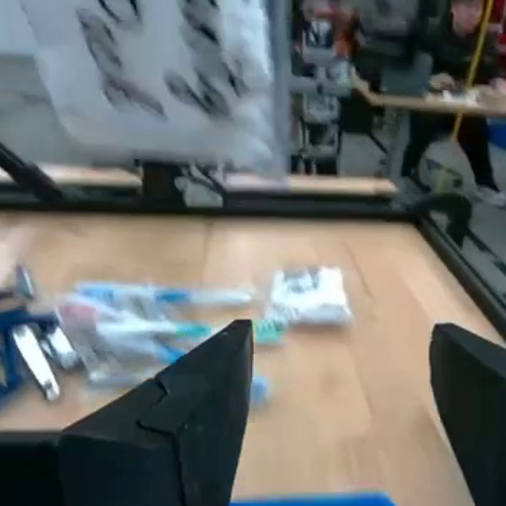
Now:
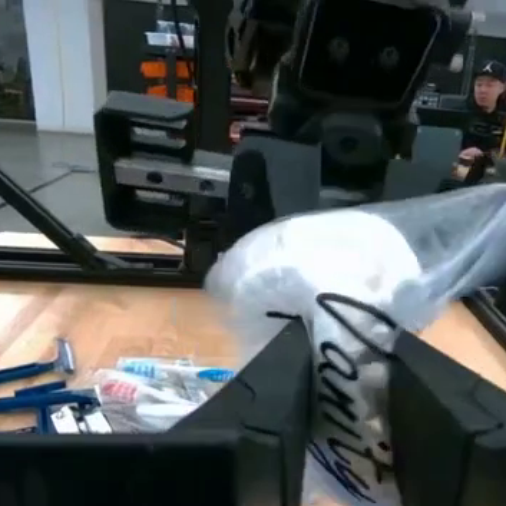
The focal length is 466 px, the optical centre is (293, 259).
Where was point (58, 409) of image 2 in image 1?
[19, 328]
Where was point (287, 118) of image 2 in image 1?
moved
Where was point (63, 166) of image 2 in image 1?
[13, 93]
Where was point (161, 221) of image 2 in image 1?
moved
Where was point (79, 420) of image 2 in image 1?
[41, 339]
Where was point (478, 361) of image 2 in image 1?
[422, 282]
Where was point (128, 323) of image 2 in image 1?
[87, 250]
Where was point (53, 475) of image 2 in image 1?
on the gripper
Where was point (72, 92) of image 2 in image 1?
[19, 8]
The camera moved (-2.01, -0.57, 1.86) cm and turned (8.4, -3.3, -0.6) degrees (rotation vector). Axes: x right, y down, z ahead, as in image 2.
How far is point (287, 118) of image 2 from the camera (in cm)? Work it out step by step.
Same point in image 1: it moved, so can't triangulate
Depth by eye ~ 18.3 cm
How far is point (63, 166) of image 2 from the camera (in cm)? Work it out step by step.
Same point in image 1: (13, 93)
Lens distortion: small
Corrected for the turn = (13, 93) rotated by (-8.4, 3.3, 0.6) degrees = (60, 168)
Disparity in x = 60 - 63 = -3 px, too small to triangulate
Depth by eye ~ 447.5 cm
